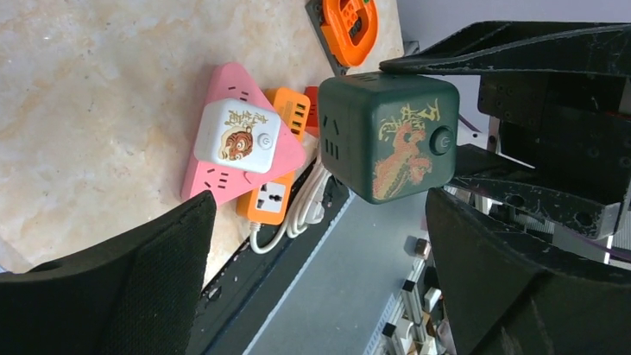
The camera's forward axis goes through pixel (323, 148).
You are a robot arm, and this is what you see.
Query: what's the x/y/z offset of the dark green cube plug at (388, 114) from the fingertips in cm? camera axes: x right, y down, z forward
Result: (3.0, -3.5, 2.1)
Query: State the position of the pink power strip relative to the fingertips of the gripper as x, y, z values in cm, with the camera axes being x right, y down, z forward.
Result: (-9.4, 1.5, 22.4)
